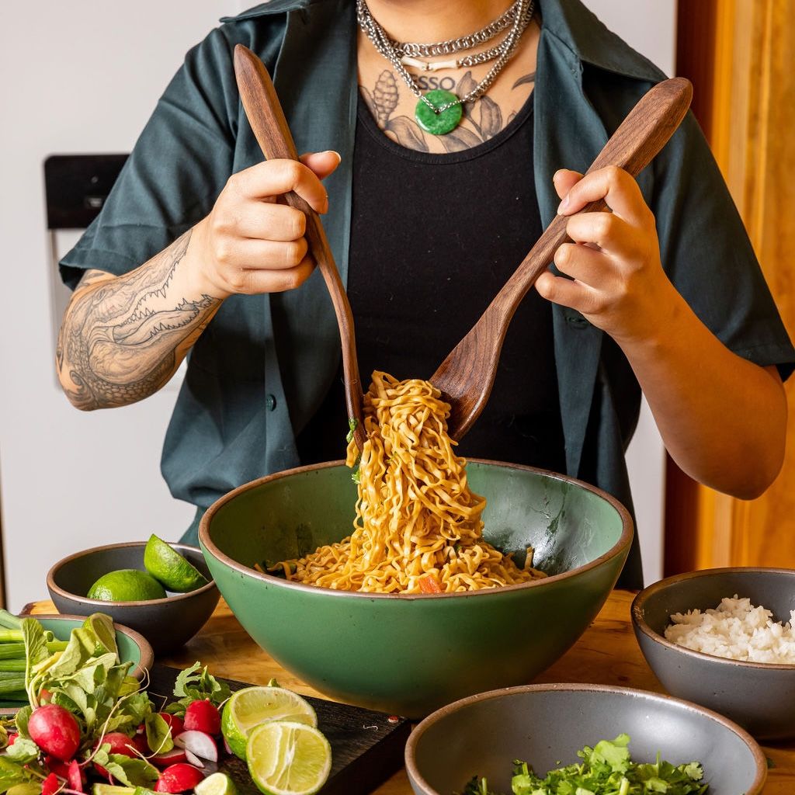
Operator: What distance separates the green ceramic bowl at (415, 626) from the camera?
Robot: 42.0 inches
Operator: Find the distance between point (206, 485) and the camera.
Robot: 60.5 inches
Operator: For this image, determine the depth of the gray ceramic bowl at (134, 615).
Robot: 47.5 inches
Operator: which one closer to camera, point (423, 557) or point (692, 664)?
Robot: point (692, 664)
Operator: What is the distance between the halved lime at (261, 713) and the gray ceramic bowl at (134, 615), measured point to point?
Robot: 7.2 inches
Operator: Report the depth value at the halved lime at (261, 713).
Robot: 41.9 inches
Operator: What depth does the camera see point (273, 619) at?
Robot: 43.4 inches
